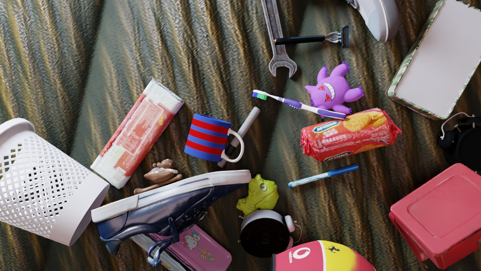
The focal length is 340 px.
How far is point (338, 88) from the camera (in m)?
0.62
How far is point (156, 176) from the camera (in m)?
0.67
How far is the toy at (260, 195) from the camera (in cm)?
68.5
